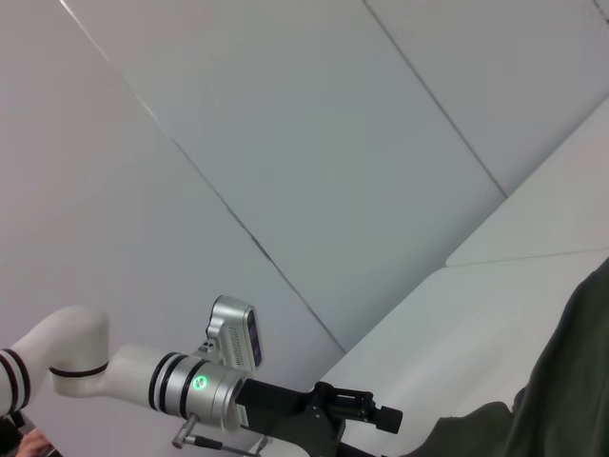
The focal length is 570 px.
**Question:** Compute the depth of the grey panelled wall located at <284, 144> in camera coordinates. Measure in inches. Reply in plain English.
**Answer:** The grey panelled wall located at <284, 144> lies at roughly 39 in from the camera.

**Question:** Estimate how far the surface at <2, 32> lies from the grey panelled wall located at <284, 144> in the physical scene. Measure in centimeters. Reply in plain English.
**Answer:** The 3D distance between the grey panelled wall located at <284, 144> and the surface at <2, 32> comes to 45 cm.

